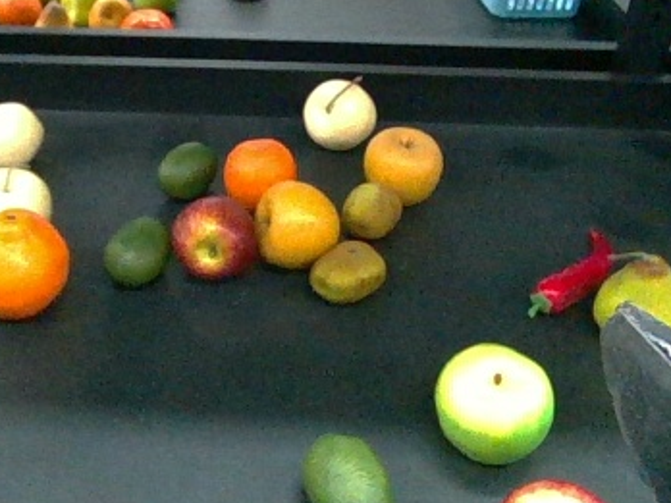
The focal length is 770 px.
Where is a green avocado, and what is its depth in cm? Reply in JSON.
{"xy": [349, 488], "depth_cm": 49.7}
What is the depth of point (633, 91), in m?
0.979
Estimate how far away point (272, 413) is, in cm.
60.0
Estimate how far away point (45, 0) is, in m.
1.344
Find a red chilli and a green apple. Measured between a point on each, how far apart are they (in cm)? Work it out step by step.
Red chilli: at (573, 272), depth ≈ 70.7 cm
Green apple: at (494, 399), depth ≈ 53.7 cm
Offset across the image ≈ 14.9 cm
Depth offset = 70.7 - 53.7 = 17.0 cm
Total distance = √(offset across the image² + depth offset²) = √(14.9² + 17.0²) = 22.6 cm
